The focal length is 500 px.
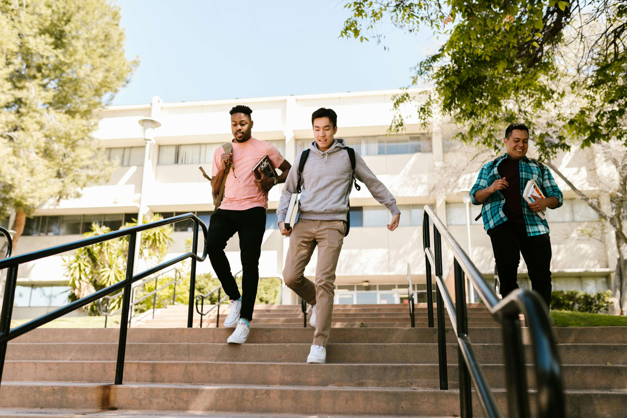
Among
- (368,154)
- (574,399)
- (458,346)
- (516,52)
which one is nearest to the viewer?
(458,346)

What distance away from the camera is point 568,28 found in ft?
42.6

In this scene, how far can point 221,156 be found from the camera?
4281mm

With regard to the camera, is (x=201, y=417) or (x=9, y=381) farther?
(x=9, y=381)

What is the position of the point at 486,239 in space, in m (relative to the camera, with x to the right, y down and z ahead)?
(6.55, 1.17, 19.12)

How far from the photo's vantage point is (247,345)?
3637 millimetres

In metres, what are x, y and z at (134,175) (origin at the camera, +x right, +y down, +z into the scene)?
(-7.69, -1.45, 21.67)

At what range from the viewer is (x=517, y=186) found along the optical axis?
13.0ft

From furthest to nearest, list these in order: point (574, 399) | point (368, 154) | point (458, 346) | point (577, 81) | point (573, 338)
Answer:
point (368, 154) → point (577, 81) → point (573, 338) → point (574, 399) → point (458, 346)

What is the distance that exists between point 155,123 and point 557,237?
49.0ft

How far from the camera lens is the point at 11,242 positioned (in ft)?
14.4

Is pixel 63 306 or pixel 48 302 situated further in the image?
pixel 48 302

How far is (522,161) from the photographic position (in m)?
4.03

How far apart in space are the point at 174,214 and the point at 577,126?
1762cm

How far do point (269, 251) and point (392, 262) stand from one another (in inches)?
191

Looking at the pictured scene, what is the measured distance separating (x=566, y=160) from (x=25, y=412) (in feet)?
66.0

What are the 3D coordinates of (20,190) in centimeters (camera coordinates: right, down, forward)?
(-949, -60, 1631)

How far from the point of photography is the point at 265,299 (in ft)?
59.3

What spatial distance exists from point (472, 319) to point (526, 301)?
6.75 m

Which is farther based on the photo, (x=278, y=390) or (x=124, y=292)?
(x=124, y=292)

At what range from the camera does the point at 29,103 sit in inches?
673

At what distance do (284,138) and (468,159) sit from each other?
24.9ft

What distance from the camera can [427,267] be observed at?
4160mm
